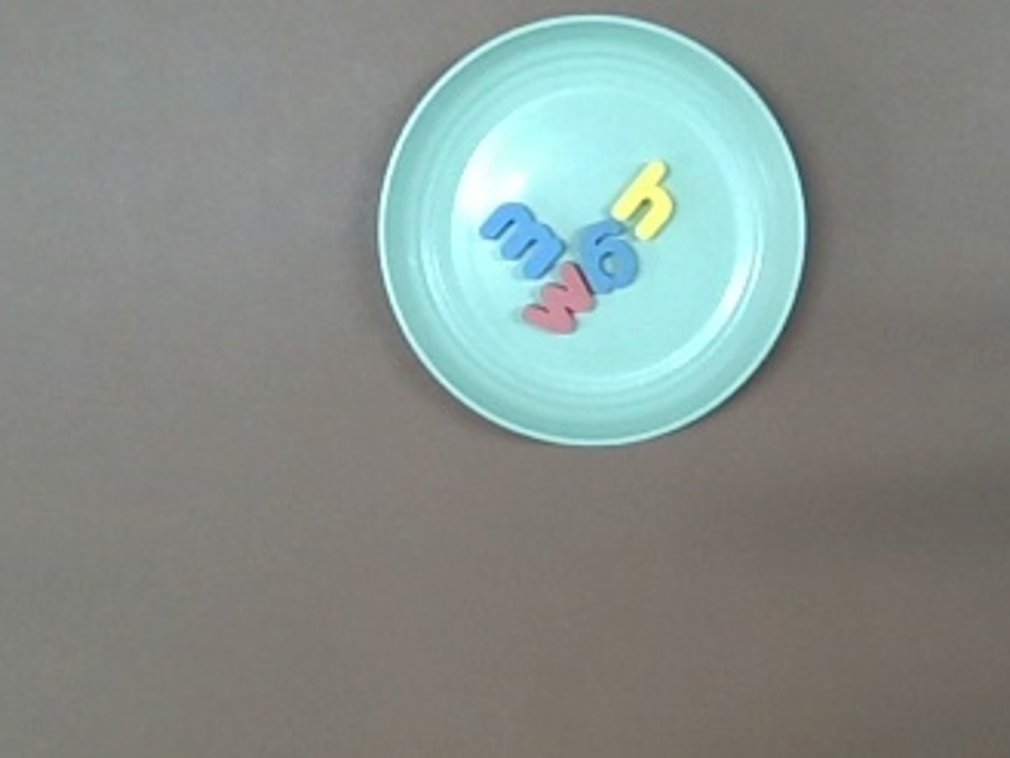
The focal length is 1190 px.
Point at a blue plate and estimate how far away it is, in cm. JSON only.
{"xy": [590, 194], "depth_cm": 57.3}
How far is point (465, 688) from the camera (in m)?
0.620
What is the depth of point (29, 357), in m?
0.596
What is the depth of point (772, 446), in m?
0.596
